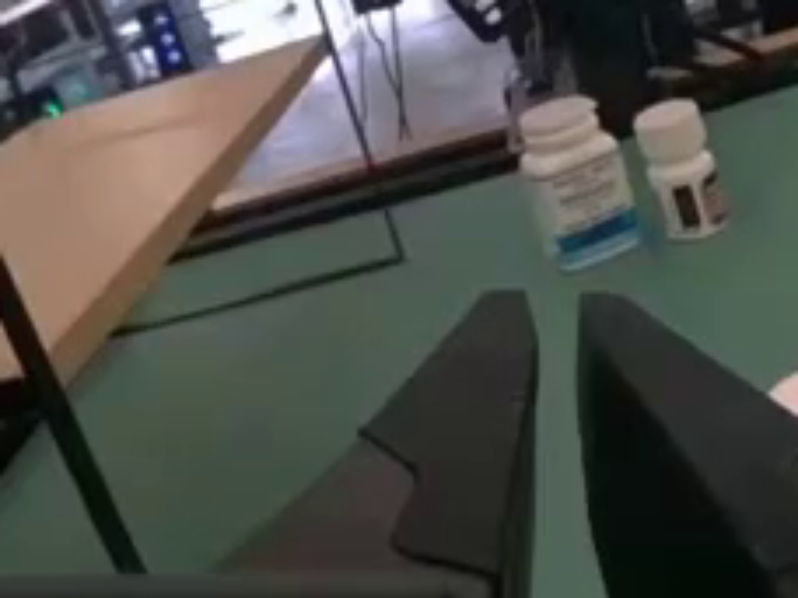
### Is the white bottle at pixel (575, 173) less than 0.03m wide from edge to edge?
No

### Should the white bottle at pixel (575, 173) be moved right or left so that it lands in the horizontal middle of the photo?
left

